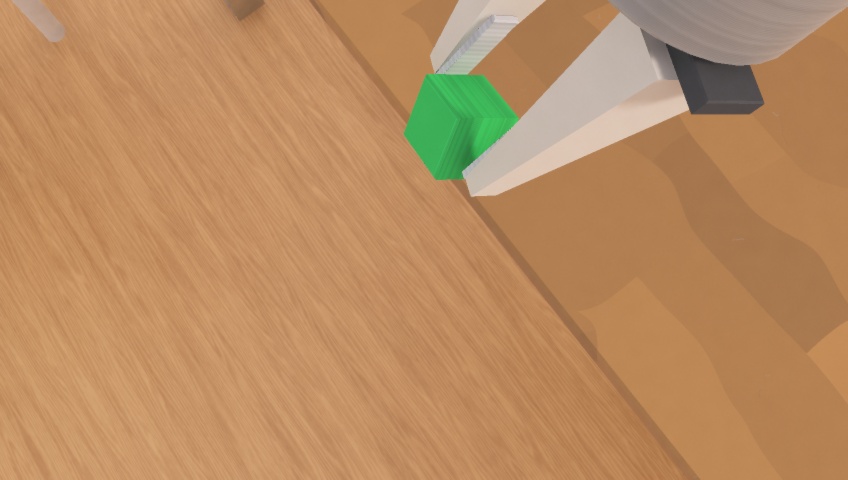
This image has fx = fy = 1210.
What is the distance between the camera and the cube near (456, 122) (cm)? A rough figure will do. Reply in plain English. 34 centimetres, roughly.
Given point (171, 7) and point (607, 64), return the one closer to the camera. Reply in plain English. That would be point (607, 64).
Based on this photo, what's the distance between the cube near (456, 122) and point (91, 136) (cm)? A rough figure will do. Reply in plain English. Looks like 138 centimetres.
